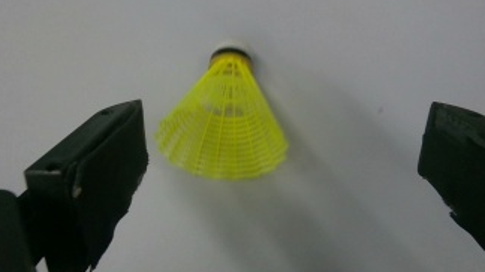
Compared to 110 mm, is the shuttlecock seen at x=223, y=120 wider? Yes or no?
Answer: No.
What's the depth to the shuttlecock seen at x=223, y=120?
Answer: 19.1 cm.
